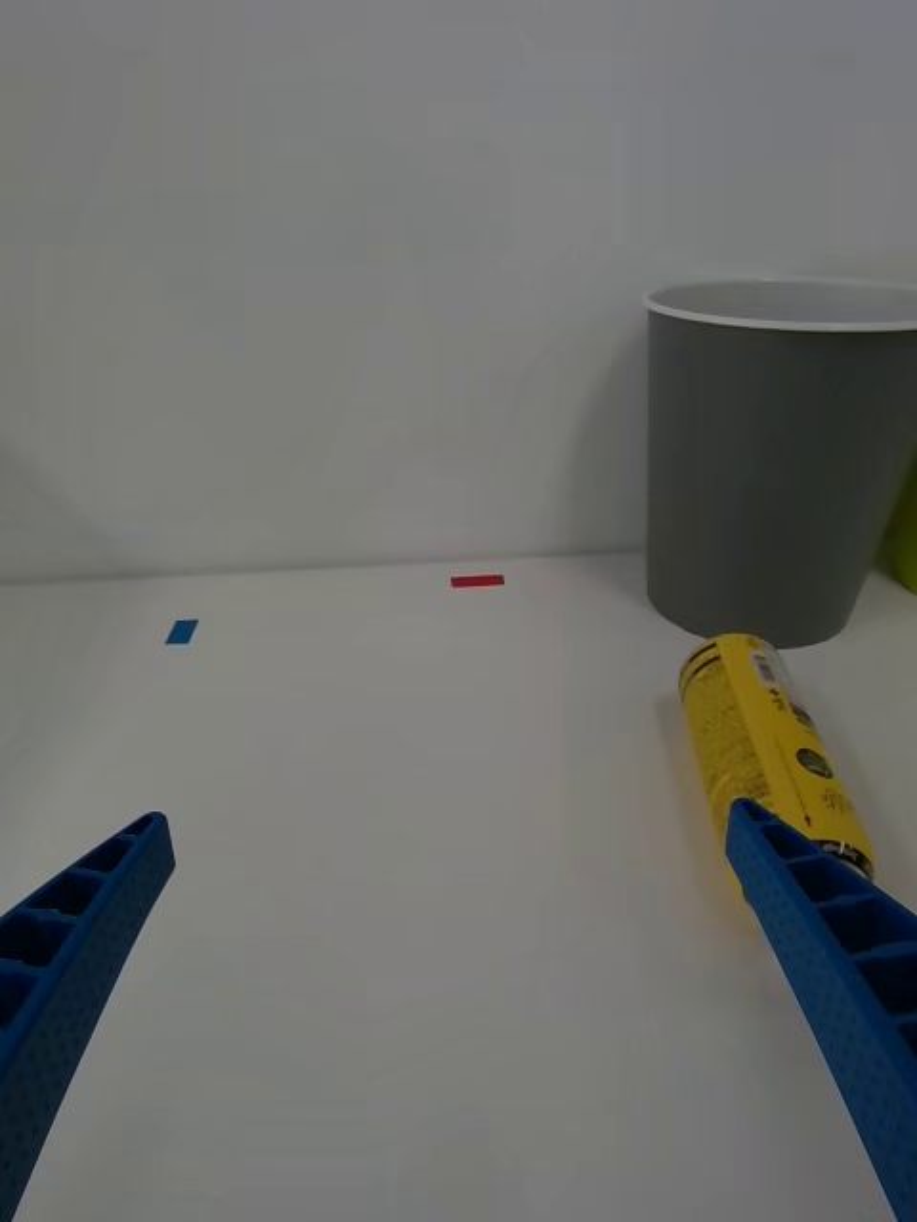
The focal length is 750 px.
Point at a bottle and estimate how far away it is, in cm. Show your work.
Pixel: (776, 743)
Opposite edges: (707, 798), (821, 744)
Apparent span = sqrt((821 - 707)^2 + (798 - 744)^2) = 126 px
Actual span ≈ 6.1 cm
Depth = focal length * actual span / apparent span = 750 * 6.1 / 126 = 36.3 cm
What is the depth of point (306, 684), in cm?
53.4
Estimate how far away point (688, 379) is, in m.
0.480
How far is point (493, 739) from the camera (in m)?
0.470
